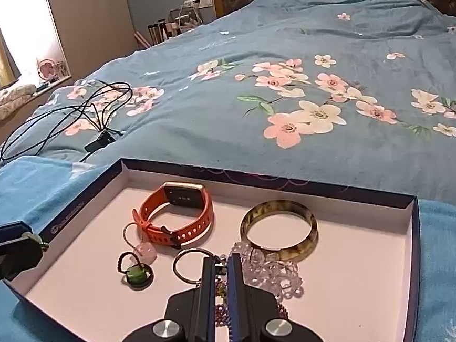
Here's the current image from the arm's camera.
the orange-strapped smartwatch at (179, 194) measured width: 3 inches.
